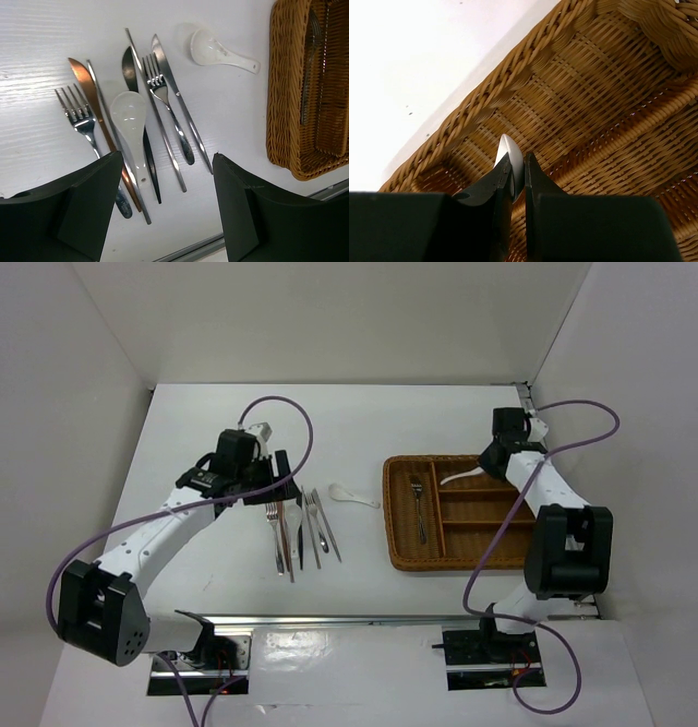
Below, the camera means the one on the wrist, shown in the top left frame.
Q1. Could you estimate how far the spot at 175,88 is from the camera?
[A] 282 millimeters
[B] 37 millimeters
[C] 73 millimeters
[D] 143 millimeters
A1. [A]

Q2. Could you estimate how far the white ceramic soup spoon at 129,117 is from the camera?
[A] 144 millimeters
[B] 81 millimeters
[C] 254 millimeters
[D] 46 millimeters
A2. [C]

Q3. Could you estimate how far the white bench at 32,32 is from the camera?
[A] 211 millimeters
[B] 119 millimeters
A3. [A]

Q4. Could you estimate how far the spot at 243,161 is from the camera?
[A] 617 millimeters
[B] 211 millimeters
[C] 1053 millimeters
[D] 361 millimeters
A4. [D]

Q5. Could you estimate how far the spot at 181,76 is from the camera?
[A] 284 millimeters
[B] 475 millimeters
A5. [A]

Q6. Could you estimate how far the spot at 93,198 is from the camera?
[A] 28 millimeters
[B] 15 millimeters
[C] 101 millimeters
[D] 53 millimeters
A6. [C]

